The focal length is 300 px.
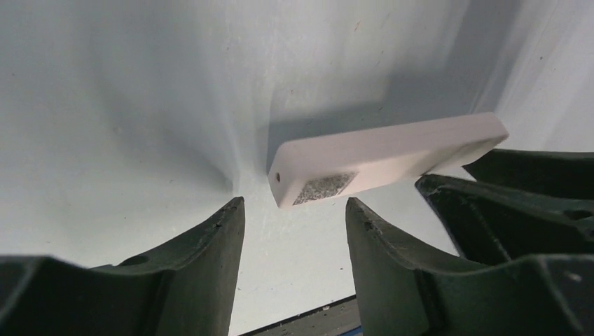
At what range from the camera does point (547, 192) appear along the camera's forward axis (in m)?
0.188

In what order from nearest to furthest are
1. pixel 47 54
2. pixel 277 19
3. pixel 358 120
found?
pixel 47 54 < pixel 277 19 < pixel 358 120

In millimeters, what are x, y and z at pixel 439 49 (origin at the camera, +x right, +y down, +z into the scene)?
(78, -66, 166)

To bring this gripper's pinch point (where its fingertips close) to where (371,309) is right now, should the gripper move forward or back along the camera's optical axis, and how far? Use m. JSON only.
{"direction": "back", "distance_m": 0.049}

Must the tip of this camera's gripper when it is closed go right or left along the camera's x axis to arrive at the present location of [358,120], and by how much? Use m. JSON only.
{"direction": "right", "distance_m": 0.034}

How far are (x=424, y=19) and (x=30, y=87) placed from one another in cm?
16.7

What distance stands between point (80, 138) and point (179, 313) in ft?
0.269

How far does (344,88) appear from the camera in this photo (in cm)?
15.1

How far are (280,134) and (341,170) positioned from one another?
0.115ft

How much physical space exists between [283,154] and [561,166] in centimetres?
17.0

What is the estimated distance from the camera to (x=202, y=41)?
112 millimetres

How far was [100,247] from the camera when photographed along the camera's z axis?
0.450 ft

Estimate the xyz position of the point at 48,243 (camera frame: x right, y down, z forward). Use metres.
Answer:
(-0.105, 0.031, 0.125)

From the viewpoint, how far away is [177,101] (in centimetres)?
11.9

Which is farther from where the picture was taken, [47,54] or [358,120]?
[358,120]

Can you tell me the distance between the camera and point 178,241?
9.3 centimetres

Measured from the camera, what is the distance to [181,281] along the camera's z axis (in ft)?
0.224

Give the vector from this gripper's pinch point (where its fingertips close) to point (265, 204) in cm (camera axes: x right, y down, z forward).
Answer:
(-1.7, 0.1, 1.9)

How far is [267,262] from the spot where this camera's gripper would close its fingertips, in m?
0.065

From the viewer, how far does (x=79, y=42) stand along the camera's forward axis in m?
0.096

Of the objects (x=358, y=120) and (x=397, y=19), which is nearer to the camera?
(x=397, y=19)

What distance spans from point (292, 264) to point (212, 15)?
0.523 ft

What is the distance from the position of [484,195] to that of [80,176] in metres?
0.185

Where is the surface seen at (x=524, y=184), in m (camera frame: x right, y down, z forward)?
(0.148, 0.011, 0.196)

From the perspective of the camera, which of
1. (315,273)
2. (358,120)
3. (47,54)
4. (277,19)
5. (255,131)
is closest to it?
(47,54)

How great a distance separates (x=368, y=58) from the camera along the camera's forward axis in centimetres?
14.8

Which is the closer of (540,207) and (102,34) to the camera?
(102,34)
